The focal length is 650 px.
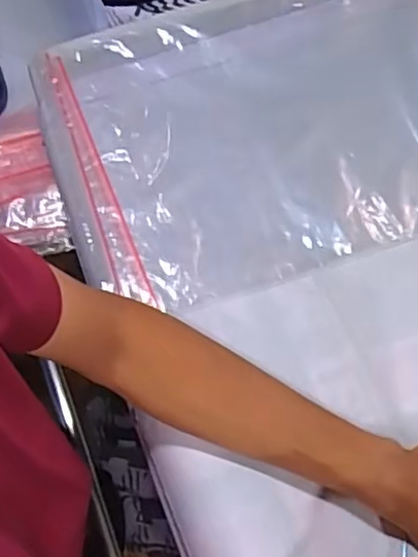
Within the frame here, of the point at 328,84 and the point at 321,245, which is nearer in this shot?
the point at 321,245

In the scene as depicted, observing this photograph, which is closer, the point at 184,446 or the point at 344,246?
the point at 184,446

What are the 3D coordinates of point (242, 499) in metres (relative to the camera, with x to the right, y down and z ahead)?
(0.026, 0.171, 0.497)

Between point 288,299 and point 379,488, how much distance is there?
17.8 cm

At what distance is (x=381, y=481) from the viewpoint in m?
0.485

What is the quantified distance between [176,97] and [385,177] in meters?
0.216

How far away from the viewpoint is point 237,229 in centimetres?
60.5

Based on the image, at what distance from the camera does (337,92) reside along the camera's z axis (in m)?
0.680

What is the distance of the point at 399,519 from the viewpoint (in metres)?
0.486

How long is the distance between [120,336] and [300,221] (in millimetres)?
225

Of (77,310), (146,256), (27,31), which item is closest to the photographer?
(77,310)

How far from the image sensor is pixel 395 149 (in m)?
0.660

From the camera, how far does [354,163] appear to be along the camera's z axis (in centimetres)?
65.1

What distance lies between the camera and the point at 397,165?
2.142ft

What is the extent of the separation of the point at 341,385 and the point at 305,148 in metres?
0.236

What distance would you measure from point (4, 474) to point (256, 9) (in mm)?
530

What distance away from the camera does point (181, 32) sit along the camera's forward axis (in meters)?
0.672

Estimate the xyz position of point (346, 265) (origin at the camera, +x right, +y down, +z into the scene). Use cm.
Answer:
(12.3, -1.1, 60.2)

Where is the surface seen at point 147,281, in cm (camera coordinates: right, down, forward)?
(-5.3, 0.3, 56.6)

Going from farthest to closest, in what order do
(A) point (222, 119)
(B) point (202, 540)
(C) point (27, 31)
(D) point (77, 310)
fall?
(C) point (27, 31) → (A) point (222, 119) → (B) point (202, 540) → (D) point (77, 310)

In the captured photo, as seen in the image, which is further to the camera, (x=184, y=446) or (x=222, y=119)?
(x=222, y=119)

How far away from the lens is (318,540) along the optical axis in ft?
1.648

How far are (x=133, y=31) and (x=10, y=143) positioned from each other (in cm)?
17.8
